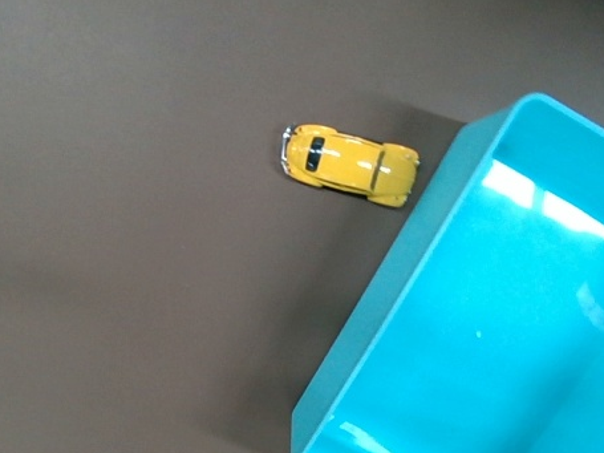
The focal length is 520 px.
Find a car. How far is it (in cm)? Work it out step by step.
Location: (348, 161)
Endpoints: (282, 147), (415, 181)
Size in the image = √((415 − 282)² + (181 − 147)²) = 137 px
Physical size ≈ 10.8 cm
Distance from the camera = focal length × physical size ÷ size in the image = 520 × 10.8 ÷ 137 = 41.0 cm
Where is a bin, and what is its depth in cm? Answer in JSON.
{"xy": [558, 412], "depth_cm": 47.5}
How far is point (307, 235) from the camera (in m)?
0.438
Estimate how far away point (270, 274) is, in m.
0.446
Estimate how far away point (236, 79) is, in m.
0.407
